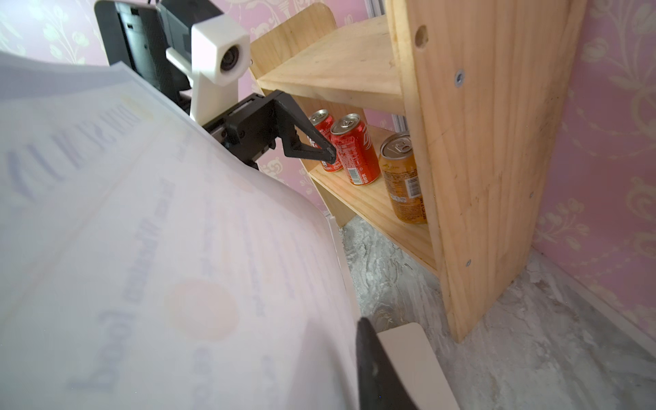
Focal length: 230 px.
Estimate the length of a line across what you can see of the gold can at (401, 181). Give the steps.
Physical span ≈ 11.8 cm
Edges: (391, 136), (411, 223)
Span in pixels = √((411 − 391)² + (223 − 136)²) = 89 px
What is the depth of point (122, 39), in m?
0.197
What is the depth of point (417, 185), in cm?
28.9
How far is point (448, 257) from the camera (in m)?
0.247
